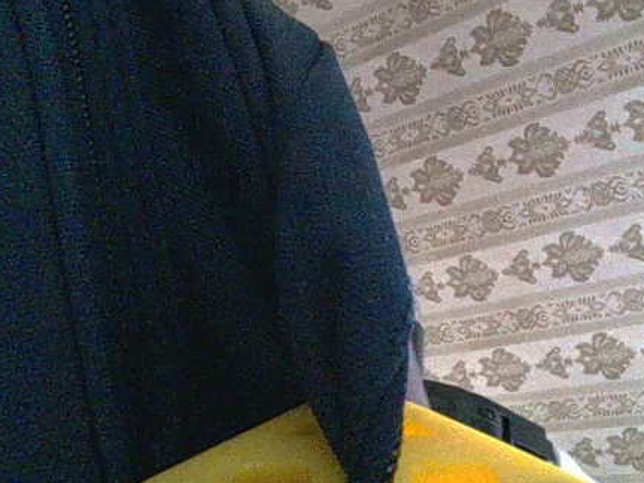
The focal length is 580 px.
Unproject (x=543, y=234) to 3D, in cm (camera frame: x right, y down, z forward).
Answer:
(27.9, -0.9, 71.8)

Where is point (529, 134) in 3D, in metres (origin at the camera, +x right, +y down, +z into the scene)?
(0.251, -0.129, 0.684)

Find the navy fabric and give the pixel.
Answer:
(91, 199)

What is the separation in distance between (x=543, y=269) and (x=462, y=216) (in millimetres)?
122

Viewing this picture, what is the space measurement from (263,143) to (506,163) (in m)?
0.665

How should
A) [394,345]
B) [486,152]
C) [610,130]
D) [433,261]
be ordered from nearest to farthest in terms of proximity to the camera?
1. [394,345]
2. [610,130]
3. [486,152]
4. [433,261]

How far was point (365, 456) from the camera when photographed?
65 mm

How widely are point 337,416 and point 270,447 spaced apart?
0.011m

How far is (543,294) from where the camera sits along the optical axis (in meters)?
0.745

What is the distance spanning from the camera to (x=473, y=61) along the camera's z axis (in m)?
0.684

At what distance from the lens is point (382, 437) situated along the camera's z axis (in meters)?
0.065

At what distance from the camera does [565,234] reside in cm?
70.6

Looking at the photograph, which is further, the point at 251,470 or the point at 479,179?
the point at 479,179

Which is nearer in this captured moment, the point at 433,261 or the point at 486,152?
the point at 486,152

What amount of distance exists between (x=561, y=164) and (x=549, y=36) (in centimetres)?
15.0

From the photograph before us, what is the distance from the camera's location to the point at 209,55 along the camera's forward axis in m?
0.092

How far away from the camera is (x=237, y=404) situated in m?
0.101

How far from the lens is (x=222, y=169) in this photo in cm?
9.5
